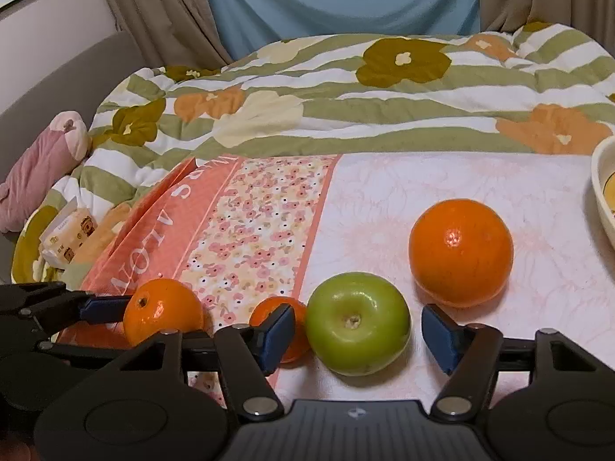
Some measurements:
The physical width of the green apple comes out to 5.0 centimeters.
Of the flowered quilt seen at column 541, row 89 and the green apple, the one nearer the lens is the green apple.
